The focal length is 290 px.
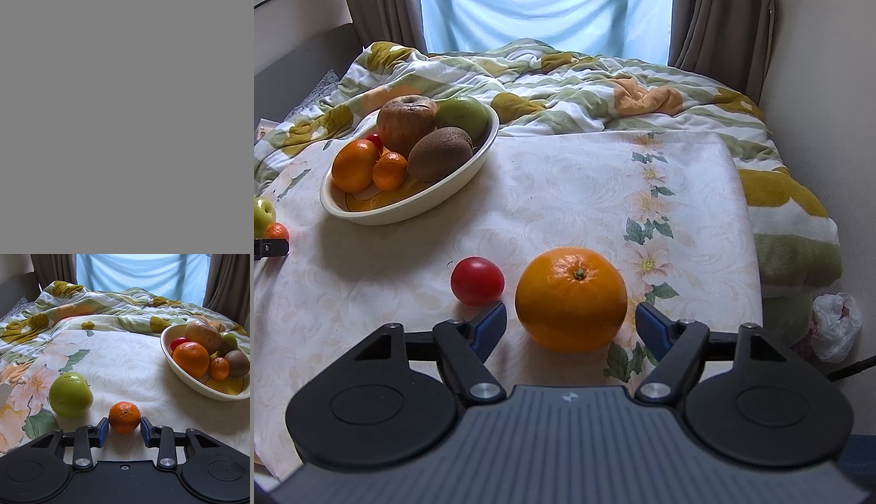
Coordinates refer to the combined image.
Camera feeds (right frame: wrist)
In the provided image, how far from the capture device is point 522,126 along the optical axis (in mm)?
519

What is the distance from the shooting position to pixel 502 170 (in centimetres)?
25.5

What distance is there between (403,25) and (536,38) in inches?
28.58

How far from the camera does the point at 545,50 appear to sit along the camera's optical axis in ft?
3.284

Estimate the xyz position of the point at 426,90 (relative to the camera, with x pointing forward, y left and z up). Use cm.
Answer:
(76.6, 45.8, 48.2)

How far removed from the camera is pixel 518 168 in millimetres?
257

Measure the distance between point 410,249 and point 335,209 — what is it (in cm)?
8.2

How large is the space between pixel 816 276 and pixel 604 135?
14.79 inches

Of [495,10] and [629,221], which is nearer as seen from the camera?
[629,221]

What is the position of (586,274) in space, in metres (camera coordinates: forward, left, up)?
(0.120, -0.008, -0.015)

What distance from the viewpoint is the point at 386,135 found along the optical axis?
23.1 centimetres

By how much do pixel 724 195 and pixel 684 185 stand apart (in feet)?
0.126

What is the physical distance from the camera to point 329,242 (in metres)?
0.204

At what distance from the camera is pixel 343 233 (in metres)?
0.210

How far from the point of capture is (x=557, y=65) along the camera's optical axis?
920 millimetres

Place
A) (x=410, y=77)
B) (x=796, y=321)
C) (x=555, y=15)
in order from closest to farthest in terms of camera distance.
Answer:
1. (x=796, y=321)
2. (x=410, y=77)
3. (x=555, y=15)

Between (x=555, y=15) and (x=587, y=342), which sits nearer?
(x=587, y=342)
